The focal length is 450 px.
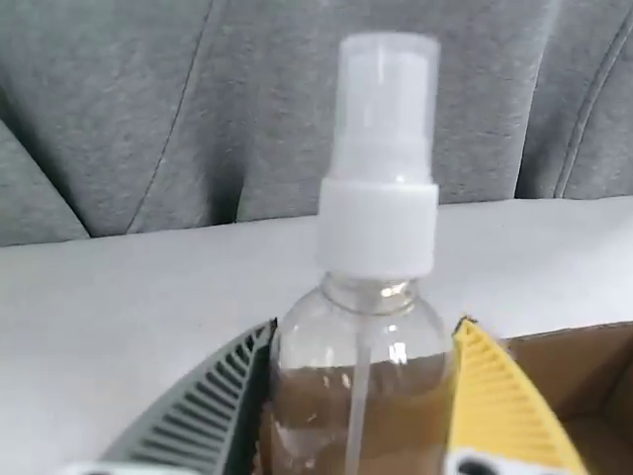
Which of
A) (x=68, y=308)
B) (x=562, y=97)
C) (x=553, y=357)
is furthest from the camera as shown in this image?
(x=562, y=97)

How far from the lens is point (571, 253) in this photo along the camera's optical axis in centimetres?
33.4

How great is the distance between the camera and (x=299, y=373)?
91 mm

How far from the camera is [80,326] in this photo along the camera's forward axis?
25.1 centimetres

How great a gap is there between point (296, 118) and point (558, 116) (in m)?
0.216

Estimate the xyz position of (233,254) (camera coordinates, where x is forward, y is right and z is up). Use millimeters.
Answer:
(309, -58, -11)

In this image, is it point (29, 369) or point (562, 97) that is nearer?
point (29, 369)

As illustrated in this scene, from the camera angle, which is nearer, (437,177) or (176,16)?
(176,16)

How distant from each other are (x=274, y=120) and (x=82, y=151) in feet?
0.465

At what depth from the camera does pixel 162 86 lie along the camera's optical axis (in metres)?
0.302

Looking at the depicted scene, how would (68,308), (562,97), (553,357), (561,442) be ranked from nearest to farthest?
(561,442) → (553,357) → (68,308) → (562,97)

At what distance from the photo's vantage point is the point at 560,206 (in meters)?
0.392

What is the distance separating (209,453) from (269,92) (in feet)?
0.874

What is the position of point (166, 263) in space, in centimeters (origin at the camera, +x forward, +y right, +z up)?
(30.0, -10.2, -1.7)

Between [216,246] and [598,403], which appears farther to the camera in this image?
[216,246]

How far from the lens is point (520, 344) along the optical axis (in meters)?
0.188

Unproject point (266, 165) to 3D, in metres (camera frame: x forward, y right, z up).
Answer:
(0.336, -0.039, 0.055)

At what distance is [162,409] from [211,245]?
24.0 centimetres

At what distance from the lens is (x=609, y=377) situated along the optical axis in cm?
20.0

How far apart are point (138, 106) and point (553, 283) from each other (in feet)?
1.015

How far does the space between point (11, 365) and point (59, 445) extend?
0.063 metres

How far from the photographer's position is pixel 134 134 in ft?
1.049

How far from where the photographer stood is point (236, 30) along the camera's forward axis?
282mm
